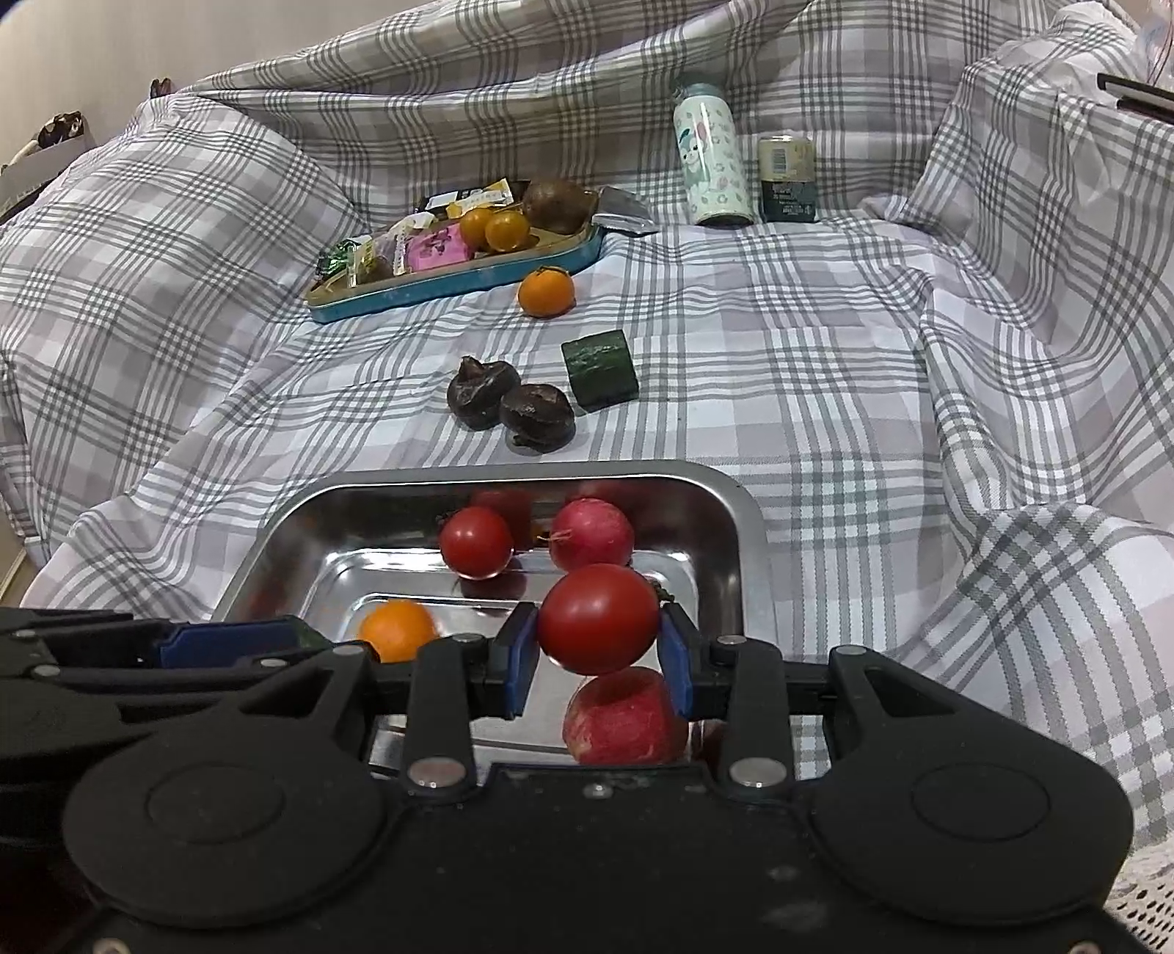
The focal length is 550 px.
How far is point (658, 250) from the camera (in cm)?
46.5
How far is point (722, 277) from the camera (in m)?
0.41
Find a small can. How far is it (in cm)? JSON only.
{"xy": [789, 153], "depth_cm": 45.5}
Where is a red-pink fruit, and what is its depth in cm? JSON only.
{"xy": [588, 531], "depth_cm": 23.3}
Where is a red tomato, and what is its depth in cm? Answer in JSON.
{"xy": [601, 614], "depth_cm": 13.5}
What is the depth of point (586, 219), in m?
0.48
